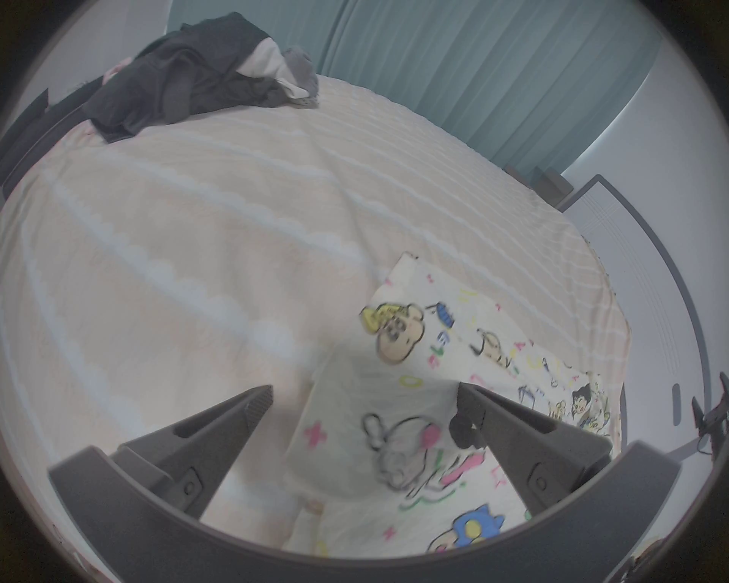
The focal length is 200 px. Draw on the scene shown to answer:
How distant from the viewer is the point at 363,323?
0.12 metres

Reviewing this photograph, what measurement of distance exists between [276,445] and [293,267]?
103 mm

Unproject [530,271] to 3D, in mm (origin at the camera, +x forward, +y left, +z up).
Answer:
(282, -294, 35)

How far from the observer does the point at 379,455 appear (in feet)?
0.29

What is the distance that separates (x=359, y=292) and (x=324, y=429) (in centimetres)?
8.6

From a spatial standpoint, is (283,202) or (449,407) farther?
(283,202)

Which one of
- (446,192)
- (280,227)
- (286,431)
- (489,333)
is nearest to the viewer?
(286,431)

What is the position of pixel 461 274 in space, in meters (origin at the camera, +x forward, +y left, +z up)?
(0.188, -0.101, 0.018)

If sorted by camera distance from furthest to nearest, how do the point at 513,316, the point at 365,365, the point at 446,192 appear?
the point at 446,192 > the point at 513,316 > the point at 365,365

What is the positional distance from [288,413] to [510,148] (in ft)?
5.62

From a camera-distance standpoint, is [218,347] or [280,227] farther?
[280,227]

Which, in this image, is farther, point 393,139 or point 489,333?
point 393,139

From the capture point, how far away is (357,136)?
0.928ft

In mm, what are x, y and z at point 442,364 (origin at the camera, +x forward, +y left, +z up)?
(128, -55, -51)

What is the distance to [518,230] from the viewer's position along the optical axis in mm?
365

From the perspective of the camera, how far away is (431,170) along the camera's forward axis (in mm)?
315

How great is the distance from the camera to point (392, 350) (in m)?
0.12

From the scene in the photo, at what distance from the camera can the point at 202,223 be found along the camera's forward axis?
113mm

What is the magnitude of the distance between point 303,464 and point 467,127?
1556 millimetres

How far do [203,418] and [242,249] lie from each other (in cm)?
10.2

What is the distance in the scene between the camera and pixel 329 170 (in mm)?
192

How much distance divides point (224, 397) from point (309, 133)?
1.054 feet

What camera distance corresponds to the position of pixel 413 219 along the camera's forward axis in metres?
0.20
